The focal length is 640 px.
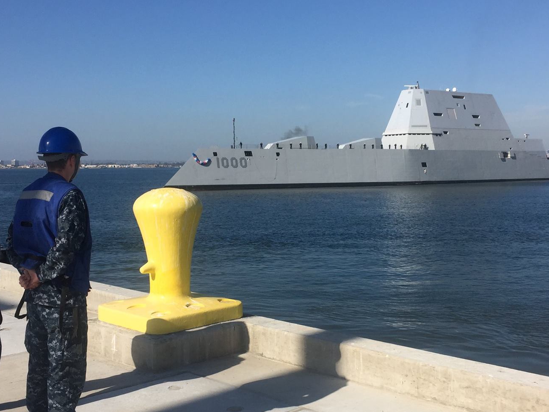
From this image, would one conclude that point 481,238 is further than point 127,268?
Yes

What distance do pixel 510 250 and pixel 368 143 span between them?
34250 mm

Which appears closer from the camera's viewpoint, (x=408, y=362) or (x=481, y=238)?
(x=408, y=362)

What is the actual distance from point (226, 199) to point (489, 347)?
3733 cm

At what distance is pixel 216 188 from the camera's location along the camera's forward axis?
51.3m

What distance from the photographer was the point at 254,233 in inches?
1061

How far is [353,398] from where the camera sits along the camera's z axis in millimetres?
3996

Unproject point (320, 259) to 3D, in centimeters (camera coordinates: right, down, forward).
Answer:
(142, 166, 1946)

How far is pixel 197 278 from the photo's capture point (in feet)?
54.9

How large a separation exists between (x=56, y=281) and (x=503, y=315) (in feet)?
33.8

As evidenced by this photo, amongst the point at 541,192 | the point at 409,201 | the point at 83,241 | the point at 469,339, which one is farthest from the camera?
the point at 541,192

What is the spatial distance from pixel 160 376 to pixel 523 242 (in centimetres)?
2076

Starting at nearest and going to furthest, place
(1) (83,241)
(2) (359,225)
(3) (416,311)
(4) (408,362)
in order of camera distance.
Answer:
(1) (83,241) → (4) (408,362) → (3) (416,311) → (2) (359,225)

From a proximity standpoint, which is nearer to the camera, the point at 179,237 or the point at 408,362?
the point at 408,362

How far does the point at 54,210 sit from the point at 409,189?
5066 cm

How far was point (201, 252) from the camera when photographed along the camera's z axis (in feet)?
72.2

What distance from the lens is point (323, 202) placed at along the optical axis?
41.8 meters

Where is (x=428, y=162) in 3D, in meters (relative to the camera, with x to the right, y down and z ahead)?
(12.87, -3.56, 53.24)

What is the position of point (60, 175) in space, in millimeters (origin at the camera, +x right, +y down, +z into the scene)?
(-1069, -150, 3208)

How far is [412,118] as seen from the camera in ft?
172

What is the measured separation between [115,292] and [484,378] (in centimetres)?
387

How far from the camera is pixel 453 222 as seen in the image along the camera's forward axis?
2982 cm

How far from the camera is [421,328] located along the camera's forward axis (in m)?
10.8
